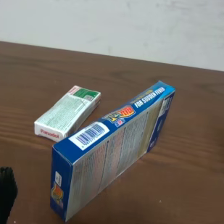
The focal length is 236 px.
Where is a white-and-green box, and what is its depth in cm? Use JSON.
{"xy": [67, 112], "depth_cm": 35.1}
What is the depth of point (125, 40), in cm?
60.0
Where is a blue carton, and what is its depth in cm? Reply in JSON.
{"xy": [113, 148], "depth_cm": 23.6}
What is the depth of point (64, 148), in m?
0.190
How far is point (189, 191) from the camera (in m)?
0.291
